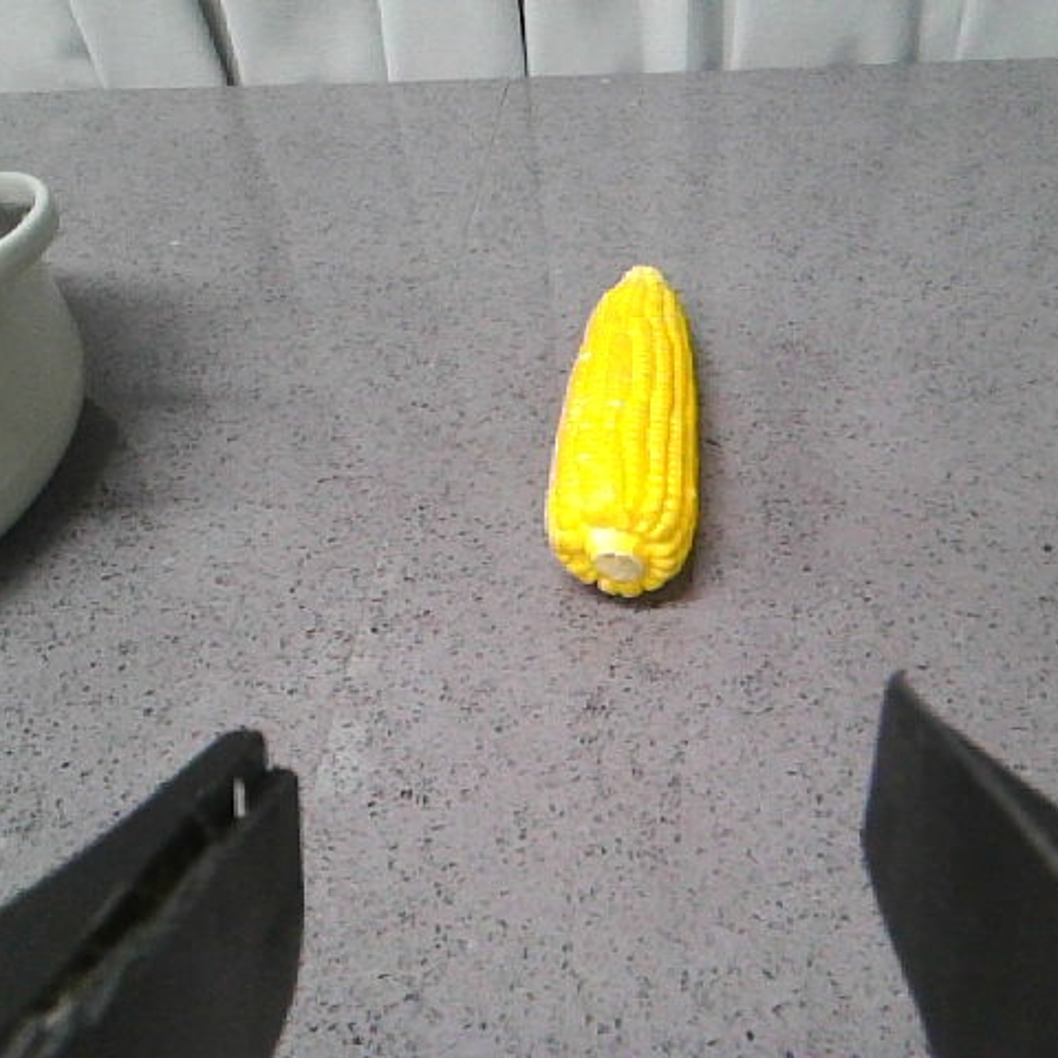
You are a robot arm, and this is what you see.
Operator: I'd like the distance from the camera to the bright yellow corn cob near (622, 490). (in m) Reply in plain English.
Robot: The bright yellow corn cob near (622, 490) sits 0.352m from the camera.
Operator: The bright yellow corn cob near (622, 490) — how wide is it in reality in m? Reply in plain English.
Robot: The bright yellow corn cob near (622, 490) measures 0.049m across.
